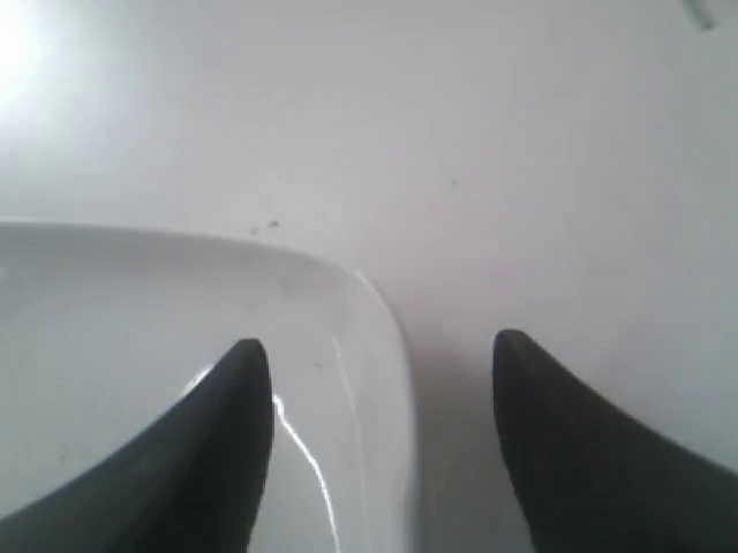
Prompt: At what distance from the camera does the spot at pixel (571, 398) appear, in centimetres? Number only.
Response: 8.8

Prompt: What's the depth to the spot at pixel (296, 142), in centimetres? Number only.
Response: 20.8

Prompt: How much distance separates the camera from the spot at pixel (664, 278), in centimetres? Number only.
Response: 15.7

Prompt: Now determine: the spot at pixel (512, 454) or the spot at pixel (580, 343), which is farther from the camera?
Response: spot at pixel (580, 343)

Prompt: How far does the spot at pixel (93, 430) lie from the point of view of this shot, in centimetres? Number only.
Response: 18.0

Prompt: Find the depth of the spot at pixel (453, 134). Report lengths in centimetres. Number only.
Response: 19.2

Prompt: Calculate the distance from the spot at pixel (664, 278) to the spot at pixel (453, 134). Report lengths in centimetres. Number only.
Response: 7.9

